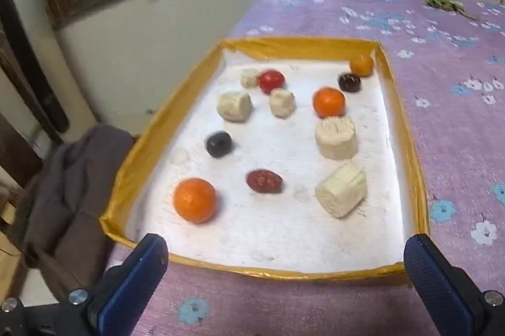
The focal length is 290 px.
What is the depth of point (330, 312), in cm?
16.3
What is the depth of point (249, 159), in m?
0.266
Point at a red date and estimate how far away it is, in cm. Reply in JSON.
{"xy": [264, 181], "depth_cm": 22.6}
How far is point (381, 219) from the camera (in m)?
0.205
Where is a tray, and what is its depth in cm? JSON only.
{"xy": [285, 236], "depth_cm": 20.4}
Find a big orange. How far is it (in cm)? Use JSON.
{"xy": [194, 196], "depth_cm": 20.2}
